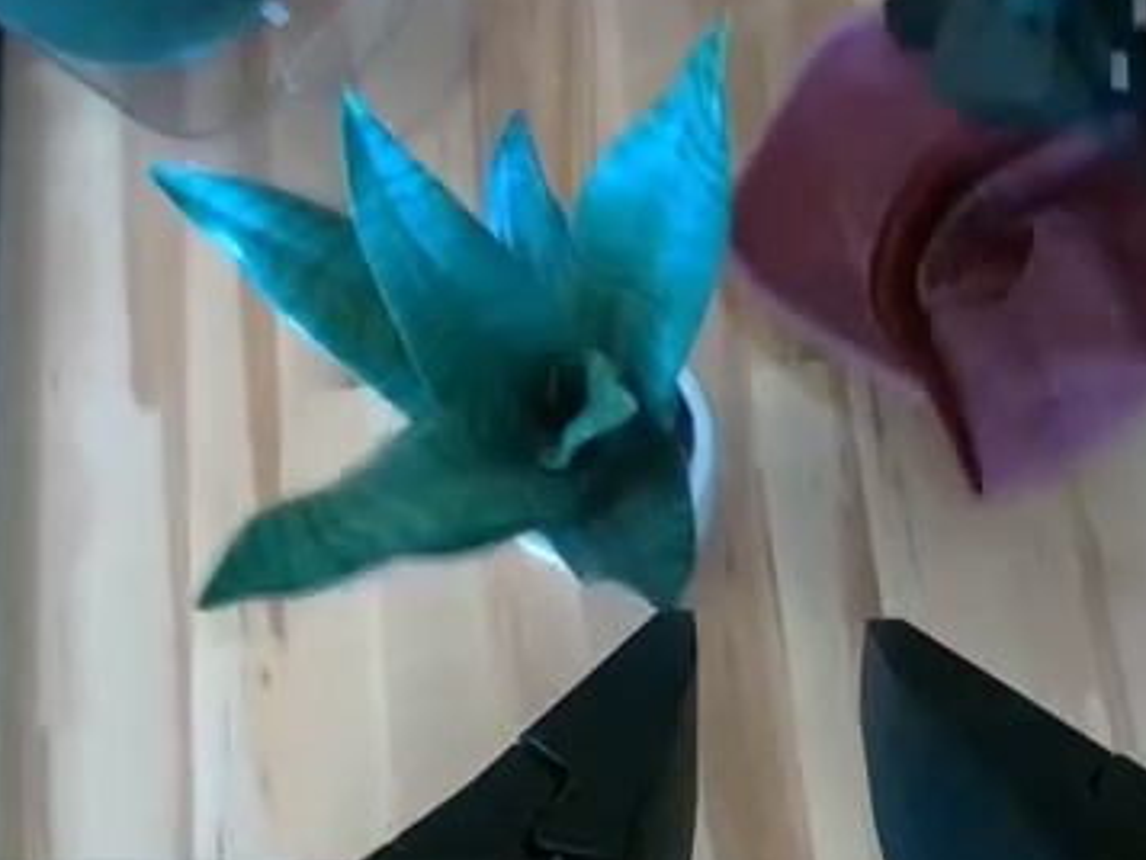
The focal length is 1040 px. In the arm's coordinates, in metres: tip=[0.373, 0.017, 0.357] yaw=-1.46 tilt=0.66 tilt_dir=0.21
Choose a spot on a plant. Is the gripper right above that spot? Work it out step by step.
Plant: pixel (512, 322)
Going straight down, the gripper lands at: (796, 788)
Gap right in the image ≈ -0.084 m
Gap up in the image ≈ 0.131 m
Image right, in the arm's axes = (cos(yaw), sin(yaw)) = (cos(-1.46), sin(-1.46)) = (0.111, -0.994)
Image up, in the arm's axes = (-sin(yaw), cos(yaw)) = (0.994, 0.111)
Move = gap right * image right + gap up * image up = -0.084 * (0.111, -0.994) + 0.131 * (0.994, 0.111) = (0.121, 0.098) m
Goal = tip + move = (0.373, 0.017) + (0.121, 0.098) = (0.494, 0.115) m
Length of the move = sqrt(0.121^2 + 0.098^2) = 0.156 m
Lined up (within 0.02 m)? 0.156 >= 0.02, so no
